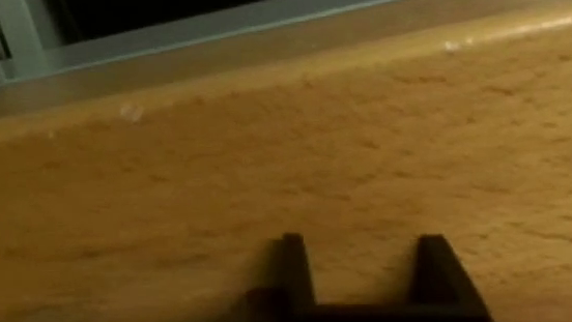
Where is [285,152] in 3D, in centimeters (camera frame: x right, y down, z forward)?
(0.0, -0.1, 15.1)

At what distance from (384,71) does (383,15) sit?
0.022 m

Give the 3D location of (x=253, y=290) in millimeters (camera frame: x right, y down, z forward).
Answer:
(-7, 28, 162)

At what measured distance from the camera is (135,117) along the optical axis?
14.8 cm

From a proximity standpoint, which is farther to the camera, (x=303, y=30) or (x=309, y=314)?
(x=303, y=30)

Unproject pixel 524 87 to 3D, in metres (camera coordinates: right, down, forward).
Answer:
(0.044, -0.013, 0.147)

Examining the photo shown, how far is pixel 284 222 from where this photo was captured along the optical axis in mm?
157

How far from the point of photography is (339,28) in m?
0.160

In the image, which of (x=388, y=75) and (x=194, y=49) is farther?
(x=194, y=49)

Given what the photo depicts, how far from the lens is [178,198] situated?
15.5 cm

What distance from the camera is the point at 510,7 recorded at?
0.149m

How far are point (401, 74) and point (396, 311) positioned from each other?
0.144 feet

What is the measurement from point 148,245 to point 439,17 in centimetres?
7.4

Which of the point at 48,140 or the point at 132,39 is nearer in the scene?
the point at 48,140

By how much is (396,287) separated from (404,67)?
0.157 ft

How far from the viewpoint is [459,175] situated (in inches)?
6.11

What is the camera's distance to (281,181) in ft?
0.503

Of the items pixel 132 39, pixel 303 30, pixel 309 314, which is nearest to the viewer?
pixel 309 314

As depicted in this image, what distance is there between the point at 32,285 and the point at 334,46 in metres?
0.083

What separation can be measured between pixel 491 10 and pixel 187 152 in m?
0.064

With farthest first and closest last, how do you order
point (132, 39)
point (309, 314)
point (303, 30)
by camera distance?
point (132, 39) → point (303, 30) → point (309, 314)

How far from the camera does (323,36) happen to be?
0.518 feet

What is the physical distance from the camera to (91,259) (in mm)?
161
